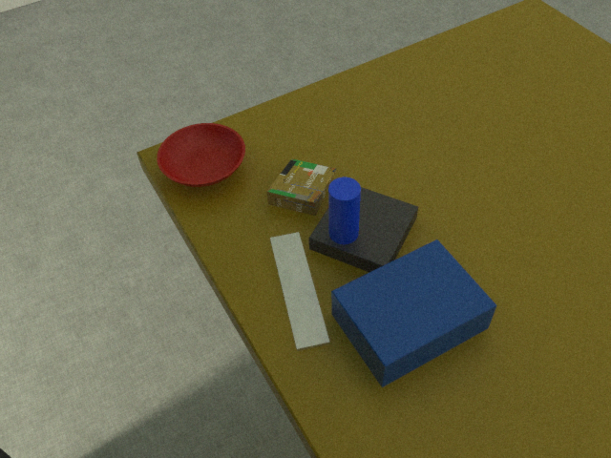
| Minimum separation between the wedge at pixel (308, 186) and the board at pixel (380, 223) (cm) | 1.4 |
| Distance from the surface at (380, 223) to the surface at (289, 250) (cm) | 9.4 |
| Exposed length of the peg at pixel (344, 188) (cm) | 6.4 |
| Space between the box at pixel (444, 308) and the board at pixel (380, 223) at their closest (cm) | 0.9 |
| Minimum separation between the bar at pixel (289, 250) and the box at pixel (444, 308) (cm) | 0.9 |
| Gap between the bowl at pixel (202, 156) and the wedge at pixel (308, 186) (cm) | 4.2 |
